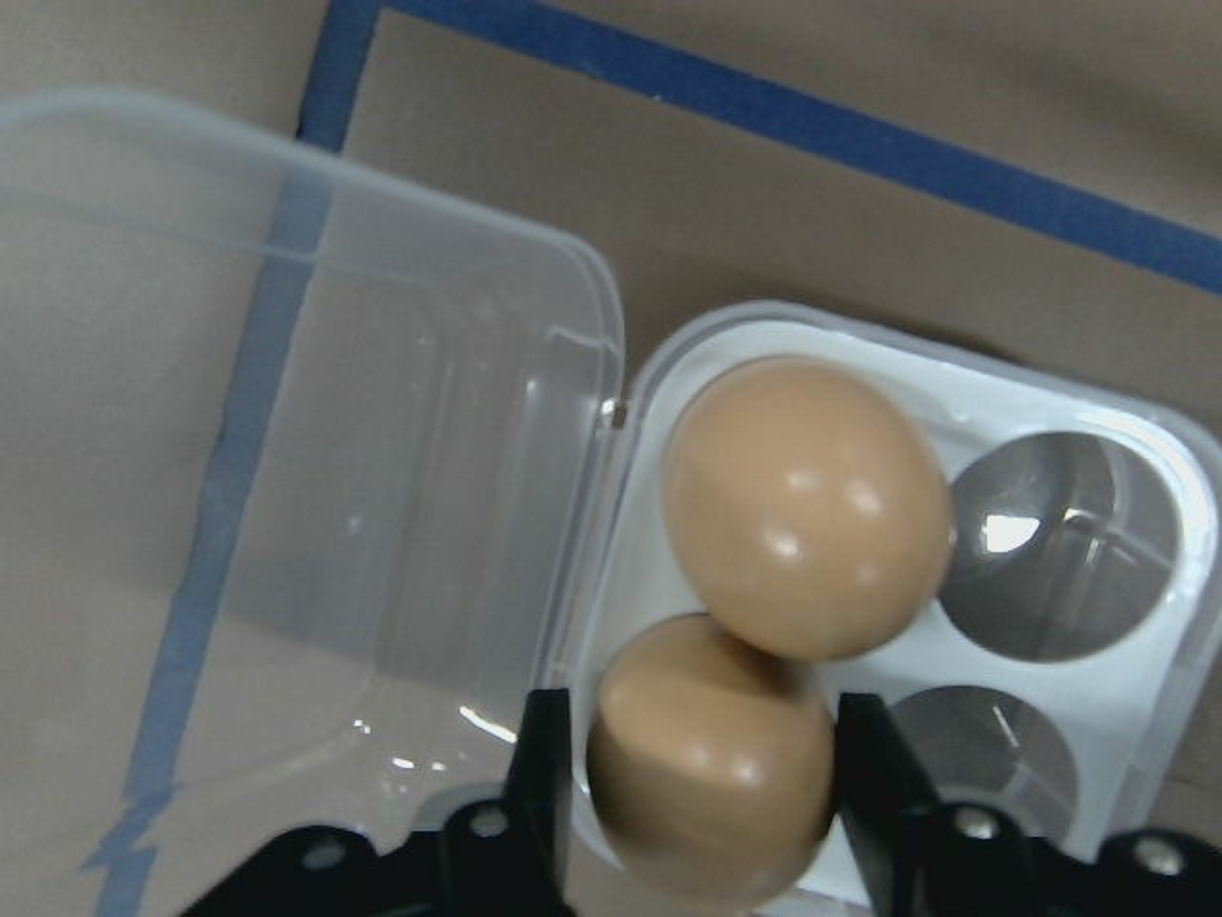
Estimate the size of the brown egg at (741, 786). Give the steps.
Real size ≈ 3.9 cm
Opposite edges: (598, 705), (824, 833)
Size in pixels = √((824 − 598)² + (833 − 705)²) = 260 px
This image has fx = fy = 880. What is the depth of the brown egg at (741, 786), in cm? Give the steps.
Depth = focal length × real size / size in pixels = 880 × 3.9 / 260 = 13.2 cm
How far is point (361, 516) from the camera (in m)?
0.186
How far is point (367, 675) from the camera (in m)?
0.192
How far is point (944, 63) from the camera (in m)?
0.168
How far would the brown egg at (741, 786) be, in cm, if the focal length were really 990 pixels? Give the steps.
Depth = focal length × real size / size in pixels = 990 × 3.9 / 260 = 14.8 cm
